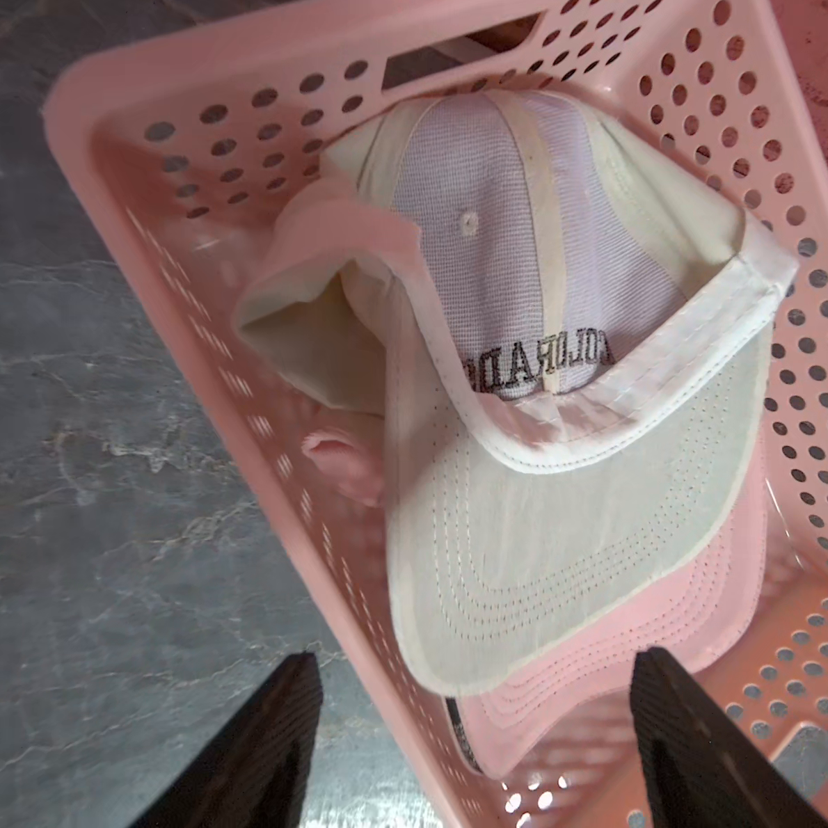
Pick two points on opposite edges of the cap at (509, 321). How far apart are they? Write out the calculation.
Real span: about 22.1 cm
Opposite edges: (377, 118), (672, 571)
Span in pixels = sqrt((672 - 377)^2 + (571 - 118)^2) = 541 px
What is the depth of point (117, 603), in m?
0.177
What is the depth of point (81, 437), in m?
0.175
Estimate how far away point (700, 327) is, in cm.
20.2
